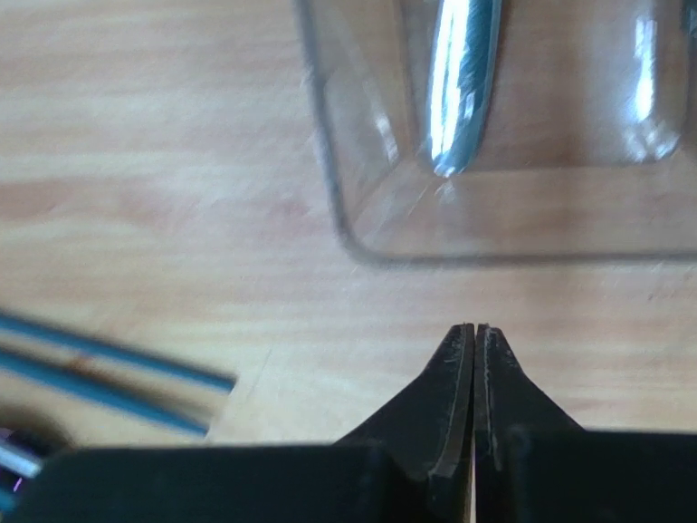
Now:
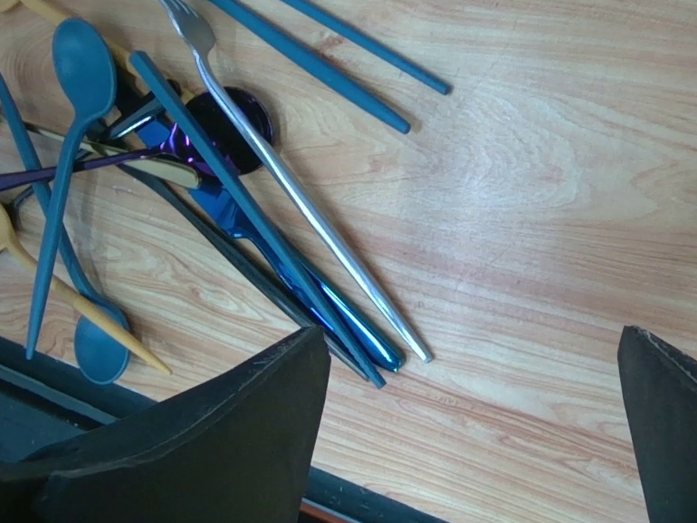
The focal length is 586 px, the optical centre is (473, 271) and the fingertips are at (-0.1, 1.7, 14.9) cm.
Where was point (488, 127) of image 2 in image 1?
[288, 407]
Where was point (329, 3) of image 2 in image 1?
[64, 321]
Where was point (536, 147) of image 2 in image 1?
[344, 416]
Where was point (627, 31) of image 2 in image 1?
[393, 304]
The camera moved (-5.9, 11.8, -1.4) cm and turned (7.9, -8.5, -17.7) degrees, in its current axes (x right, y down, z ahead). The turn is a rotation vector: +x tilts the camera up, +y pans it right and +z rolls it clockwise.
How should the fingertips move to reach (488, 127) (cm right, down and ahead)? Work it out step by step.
Match in image 1: (288, 407)
Lens distortion: small
Corrected for the turn = (288, 407) rotated by (-7.9, 8.5, 17.7) degrees = (330, 437)
Shift in y = 437 - 127 = 310 px
Pixels from centre = 437 - 271 = 166 px
Depth = (focal length * move down - pixels from centre * move ahead) / shift = (586 * 11.8 - 166 * (-1.4)) / 310 = (6914.8 - (-232.4)) / 310 = 7147.2 / 310 = 23.1 cm
Right of the camera = (x - centre x) * depth / focal length = (488 - 473) * 23.1 / 586 = 0.6 cm
Down from the camera = (y - centre y) * depth / focal length = (127 - 271) * 23.1 / 586 = -5.7 cm
From the fingertips = (right, down, depth) - fingertips = (0.6, -5.7, 23.1) - (-0.1, 1.7, 14.9) = (0.7, -7.4, 8.2) cm
Between the fingers? no
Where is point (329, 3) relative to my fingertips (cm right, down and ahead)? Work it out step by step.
Match in image 1: (64, 321)
Lens distortion: small
Corrected for the turn = (64, 321) rotated by (-7.9, 8.5, 17.7) degrees = (171, 289)
Shift in y = 289 - 3 = 286 px
Pixels from centre = 289 - 271 = 18 px
Depth = (focal length * move down - pixels from centre * move ahead) / shift = (586 * 11.8 - 18 * (-1.4)) / 286 = (6914.8 - (-25.2)) / 286 = 6940 / 286 = 24.3 cm
Right of the camera = (x - centre x) * depth / focal length = (329 - 473) * 24.3 / 586 = -6.0 cm
Down from the camera = (y - centre y) * depth / focal length = (3 - 271) * 24.3 / 586 = -11.1 cm
From the fingertips = (right, down, depth) - fingertips = (-6.0, -11.1, 24.3) - (-0.1, 1.7, 14.9) = (-5.9, -12.8, 9.4) cm
Between the fingers? no
